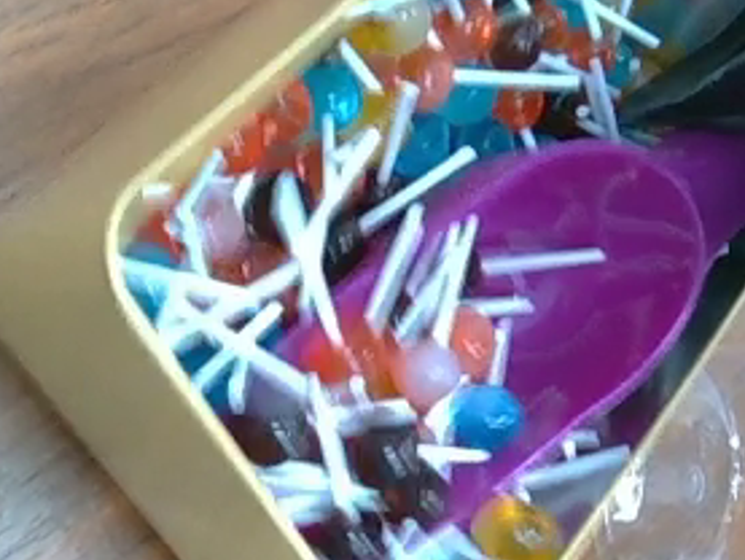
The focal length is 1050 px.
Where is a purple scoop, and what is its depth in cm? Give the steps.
Location: (657, 211)
Opposite edges: (494, 163), (660, 357)
Size in pixels = √((660 − 494)² + (357 − 163)²) = 255 px
Physical size ≈ 5.5 cm
Depth = focal length × physical size ÷ size in pixels = 1050 × 5.5 ÷ 255 = 22.6 cm
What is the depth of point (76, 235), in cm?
14.8
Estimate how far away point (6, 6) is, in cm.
18.4
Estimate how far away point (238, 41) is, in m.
0.202
